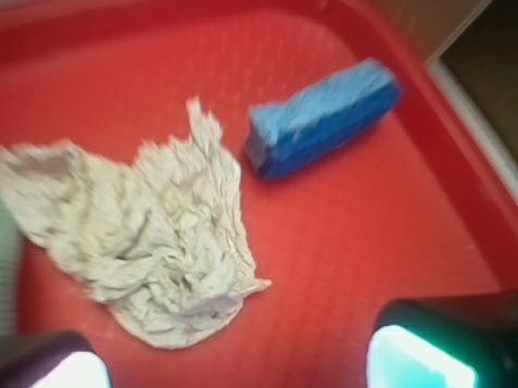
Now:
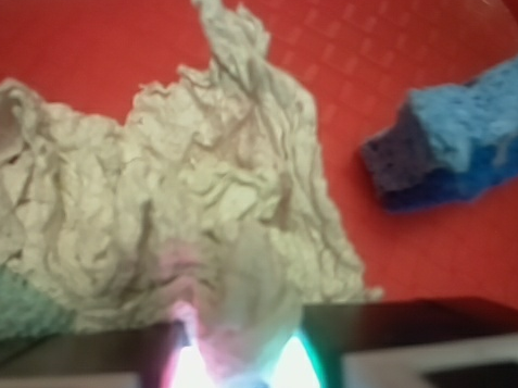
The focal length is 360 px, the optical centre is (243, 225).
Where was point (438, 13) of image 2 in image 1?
[311, 53]
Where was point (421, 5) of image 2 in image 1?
[301, 50]
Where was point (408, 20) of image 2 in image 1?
[292, 60]
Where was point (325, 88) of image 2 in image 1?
[243, 105]
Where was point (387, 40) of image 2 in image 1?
[279, 74]
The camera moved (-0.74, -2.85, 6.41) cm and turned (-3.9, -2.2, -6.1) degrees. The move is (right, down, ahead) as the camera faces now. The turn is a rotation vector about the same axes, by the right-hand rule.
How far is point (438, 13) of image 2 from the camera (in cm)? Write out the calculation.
Match in image 1: (311, 53)
Lens distortion: too large to triangulate
Estimated depth ≈ 9.6 cm
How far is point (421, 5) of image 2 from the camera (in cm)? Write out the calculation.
Match in image 1: (301, 50)
Lens distortion: too large to triangulate
Estimated depth ≈ 9.6 cm
